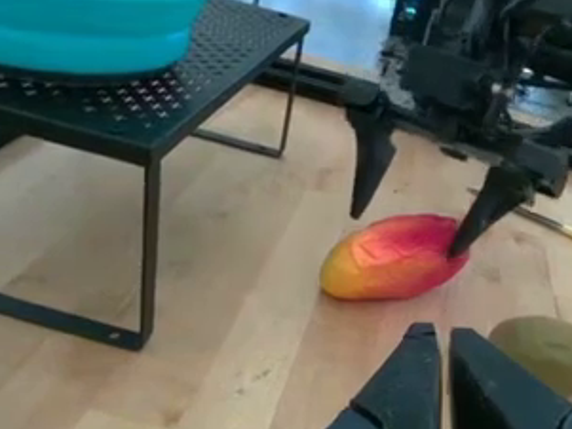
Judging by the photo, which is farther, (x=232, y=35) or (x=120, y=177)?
(x=120, y=177)

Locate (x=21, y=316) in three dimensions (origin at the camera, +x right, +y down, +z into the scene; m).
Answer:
(-0.153, 0.061, 0.388)

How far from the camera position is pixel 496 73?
377 millimetres

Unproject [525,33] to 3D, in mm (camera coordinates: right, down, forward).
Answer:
(165, -126, 409)

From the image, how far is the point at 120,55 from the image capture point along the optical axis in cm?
34.1

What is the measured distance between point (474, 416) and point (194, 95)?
31.8 cm

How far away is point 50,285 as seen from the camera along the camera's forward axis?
1.369 ft

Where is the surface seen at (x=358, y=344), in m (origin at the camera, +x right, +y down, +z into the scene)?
(0.049, 0.087, 0.406)

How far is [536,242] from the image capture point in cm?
56.2

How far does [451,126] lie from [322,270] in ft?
0.46

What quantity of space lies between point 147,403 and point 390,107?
0.27m

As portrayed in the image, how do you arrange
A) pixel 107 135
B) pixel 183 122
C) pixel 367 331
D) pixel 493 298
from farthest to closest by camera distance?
pixel 493 298 > pixel 367 331 > pixel 183 122 > pixel 107 135

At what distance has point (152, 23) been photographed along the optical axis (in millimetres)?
336

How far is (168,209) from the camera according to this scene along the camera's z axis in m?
0.52

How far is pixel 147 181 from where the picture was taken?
320mm

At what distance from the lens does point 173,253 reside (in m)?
0.47

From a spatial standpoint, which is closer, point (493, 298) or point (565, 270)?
point (493, 298)

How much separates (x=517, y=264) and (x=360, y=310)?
177 millimetres

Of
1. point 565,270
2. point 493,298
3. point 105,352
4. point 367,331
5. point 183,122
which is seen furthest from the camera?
point 565,270

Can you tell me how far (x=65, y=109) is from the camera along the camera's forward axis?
328mm

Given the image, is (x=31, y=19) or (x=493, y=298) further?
(x=493, y=298)

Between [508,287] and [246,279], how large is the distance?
217 millimetres
